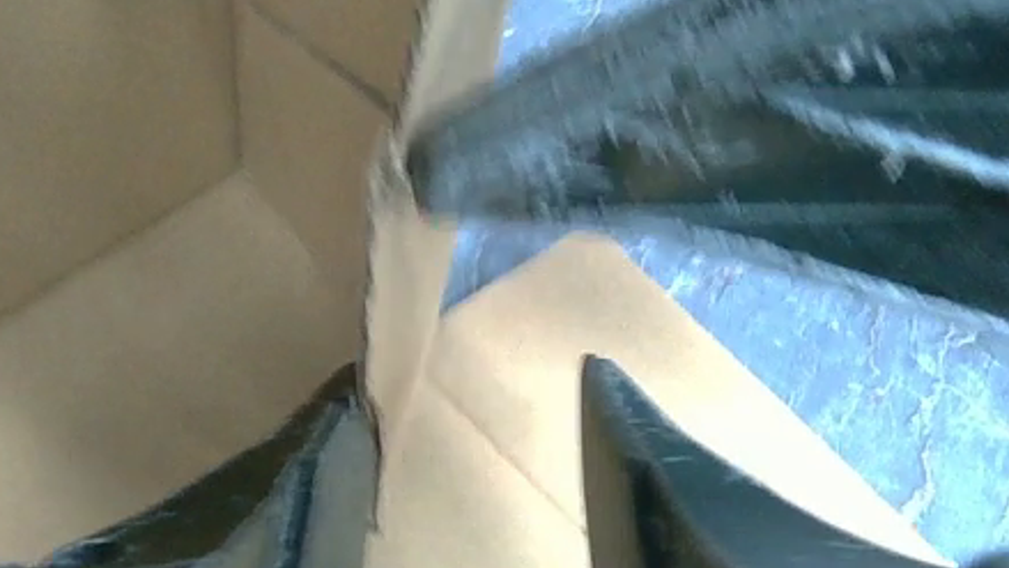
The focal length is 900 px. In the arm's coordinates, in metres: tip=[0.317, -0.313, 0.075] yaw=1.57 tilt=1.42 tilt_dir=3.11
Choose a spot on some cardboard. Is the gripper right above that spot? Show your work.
Cardboard: at (70, 231)
Where the gripper would land: (475, 386)
Error right in the picture ≈ -0.079 m
Error up in the picture ≈ 0.045 m
Picture right, in the arm's axes = (cos(yaw), sin(yaw)) = (cos(1.57), sin(1.57)) = (0.001, 1.000)
Picture up, in the arm's axes = (-sin(yaw), cos(yaw)) = (-1.000, 0.001)
Move = error right × picture right + error up × picture up = -0.079 × (0.001, 1.000) + 0.045 × (-1.000, 0.001) = (-0.045, -0.079) m
Goal = tip + move = (0.317, -0.313) + (-0.045, -0.079) = (0.272, -0.392) m
Distance to move = √((-0.045)² + (-0.079)²) = 0.091 m
Lined up (within 0.02 m)? 0.091 ≥ 0.02, so no
